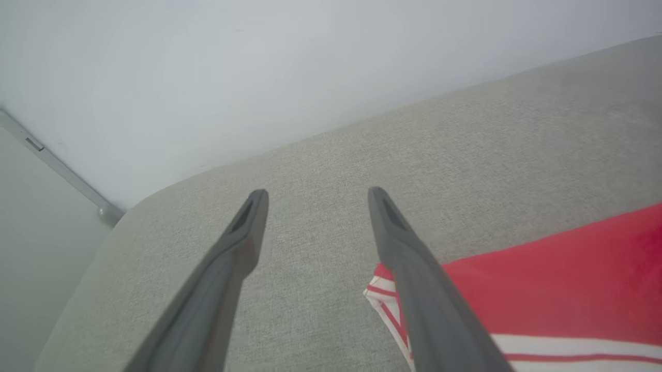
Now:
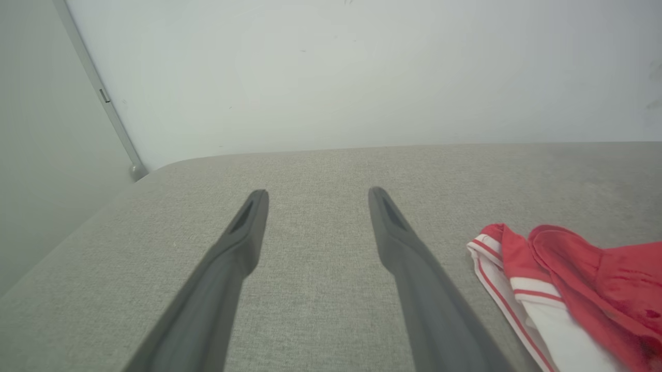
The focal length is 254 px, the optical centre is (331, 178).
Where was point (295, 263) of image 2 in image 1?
[327, 314]
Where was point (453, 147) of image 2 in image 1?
[449, 101]
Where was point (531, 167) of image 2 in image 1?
[544, 106]
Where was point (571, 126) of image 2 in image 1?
[556, 38]
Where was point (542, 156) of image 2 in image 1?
[550, 88]
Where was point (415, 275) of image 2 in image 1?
on the gripper
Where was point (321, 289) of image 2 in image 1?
[370, 343]
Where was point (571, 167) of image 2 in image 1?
[586, 95]
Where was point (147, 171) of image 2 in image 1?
[121, 211]
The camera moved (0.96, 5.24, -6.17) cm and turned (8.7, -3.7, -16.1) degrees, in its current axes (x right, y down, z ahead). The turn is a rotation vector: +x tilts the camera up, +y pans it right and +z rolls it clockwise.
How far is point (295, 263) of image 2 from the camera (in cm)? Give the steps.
In image 1: (327, 314)
Lens distortion: small
Without the rotation = (327, 314) rotated by (-8.7, 3.7, 16.1) degrees = (297, 362)
Shift in y = 362 − 263 = 99 px
Pixels from centre = 362 − 178 = 184 px
Depth = (focal length × move down − pixels from centre × move ahead) ÷ shift = (254 × 5.24 − 184 × (-6.17)) ÷ 99 = (1330.96 − (-1135.28)) ÷ 99 = 2466.24 ÷ 99 = 24.9 cm
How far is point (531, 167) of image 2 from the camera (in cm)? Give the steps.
In image 1: (544, 106)
Lens distortion: too large to triangulate
Depth ≈ 36.3 cm
